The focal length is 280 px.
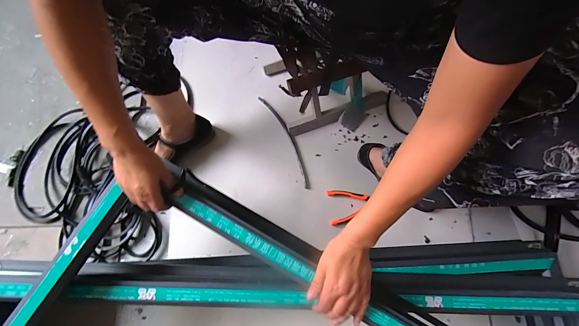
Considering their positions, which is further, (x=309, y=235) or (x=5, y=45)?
(x=5, y=45)

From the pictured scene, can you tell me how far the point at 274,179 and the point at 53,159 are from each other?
0.626 meters

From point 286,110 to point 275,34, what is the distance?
0.333 metres

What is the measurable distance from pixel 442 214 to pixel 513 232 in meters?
0.196

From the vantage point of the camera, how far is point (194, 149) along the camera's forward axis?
0.773 metres

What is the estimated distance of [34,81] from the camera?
847 millimetres

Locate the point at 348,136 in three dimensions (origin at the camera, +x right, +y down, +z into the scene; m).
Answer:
(0.178, -0.081, 0.832)

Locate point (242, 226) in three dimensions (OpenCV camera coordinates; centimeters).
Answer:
(-8.6, 11.6, 50.8)

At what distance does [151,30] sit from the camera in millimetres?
504

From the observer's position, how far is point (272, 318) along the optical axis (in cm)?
71.2

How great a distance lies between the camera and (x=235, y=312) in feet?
2.344

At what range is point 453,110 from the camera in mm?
328

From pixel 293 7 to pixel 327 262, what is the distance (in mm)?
432

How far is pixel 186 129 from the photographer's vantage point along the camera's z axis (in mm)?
725

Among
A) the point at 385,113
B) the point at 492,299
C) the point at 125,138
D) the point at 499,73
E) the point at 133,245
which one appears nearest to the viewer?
the point at 499,73

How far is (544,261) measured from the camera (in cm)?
63.5

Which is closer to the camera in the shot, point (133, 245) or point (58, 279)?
point (58, 279)

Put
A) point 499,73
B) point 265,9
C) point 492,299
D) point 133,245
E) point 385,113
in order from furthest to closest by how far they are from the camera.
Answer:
point 385,113 > point 133,245 > point 492,299 > point 265,9 > point 499,73

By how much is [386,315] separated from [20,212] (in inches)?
37.29

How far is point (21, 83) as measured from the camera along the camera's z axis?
2.769ft

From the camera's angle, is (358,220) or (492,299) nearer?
(358,220)

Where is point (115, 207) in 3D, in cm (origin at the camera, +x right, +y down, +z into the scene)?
(-32.5, 8.3, 51.8)

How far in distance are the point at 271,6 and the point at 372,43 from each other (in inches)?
7.15
